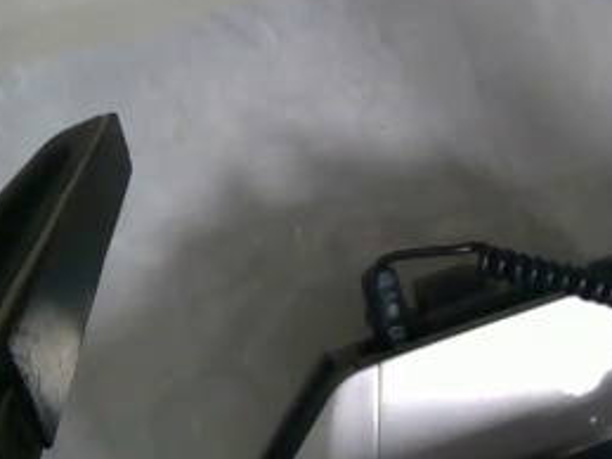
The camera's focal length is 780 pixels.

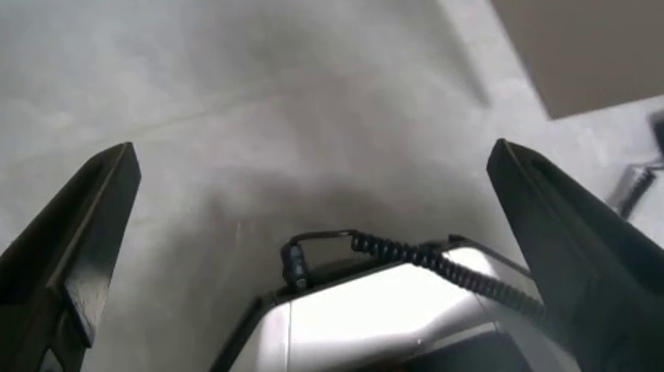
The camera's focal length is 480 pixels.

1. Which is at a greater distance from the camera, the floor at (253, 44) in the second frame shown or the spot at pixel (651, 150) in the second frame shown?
the spot at pixel (651, 150) in the second frame shown
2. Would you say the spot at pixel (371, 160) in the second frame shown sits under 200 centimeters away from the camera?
yes
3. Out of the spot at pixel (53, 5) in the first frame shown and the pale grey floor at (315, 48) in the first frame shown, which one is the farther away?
the pale grey floor at (315, 48) in the first frame shown
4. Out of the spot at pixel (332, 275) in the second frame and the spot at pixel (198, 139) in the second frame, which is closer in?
the spot at pixel (332, 275) in the second frame
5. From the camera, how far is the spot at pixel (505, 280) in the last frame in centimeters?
50.9 centimeters
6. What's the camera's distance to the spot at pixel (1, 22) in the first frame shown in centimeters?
46.9 centimeters
